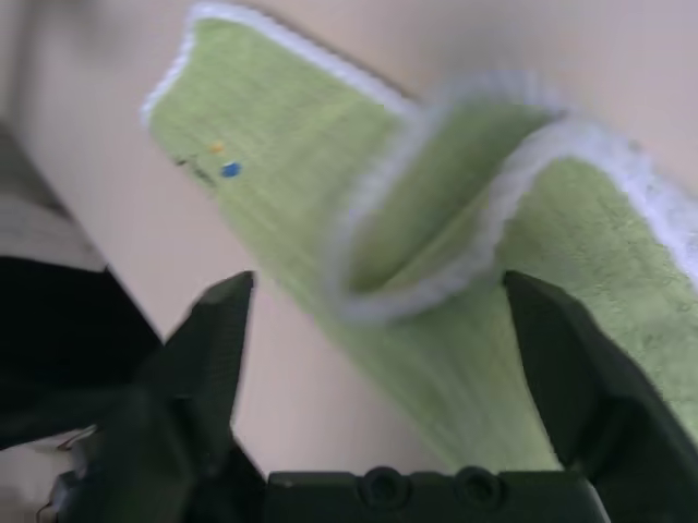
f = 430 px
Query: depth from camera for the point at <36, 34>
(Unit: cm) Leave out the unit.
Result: 43.1
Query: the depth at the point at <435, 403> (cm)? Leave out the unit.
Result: 19.7
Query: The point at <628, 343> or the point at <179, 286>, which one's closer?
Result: point at <628, 343>
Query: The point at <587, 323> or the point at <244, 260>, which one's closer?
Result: point at <587, 323>
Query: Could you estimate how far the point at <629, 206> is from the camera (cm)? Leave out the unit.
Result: 15.3
